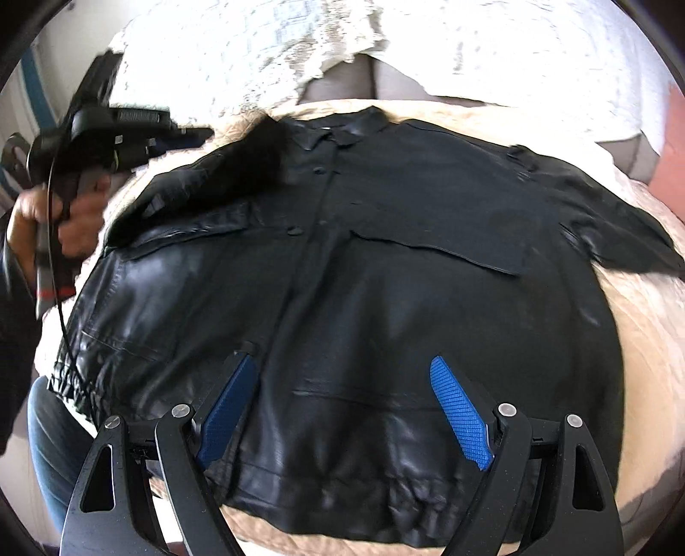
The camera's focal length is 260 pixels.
depth reading for the sleeve at (257,154) - 35 cm.
distance the sleeve at (257,154) to the black leather jacket at (385,265) - 29 cm.
point (385,493) to point (407,450) straight line - 3 cm.
distance camera to point (405,510) - 10 cm.
distance camera to point (407,450) - 12 cm.
deeper object, point (385,493) vs point (526,270) - Point (526,270).
measured distance point (405,510) to point (284,424) - 9 cm.
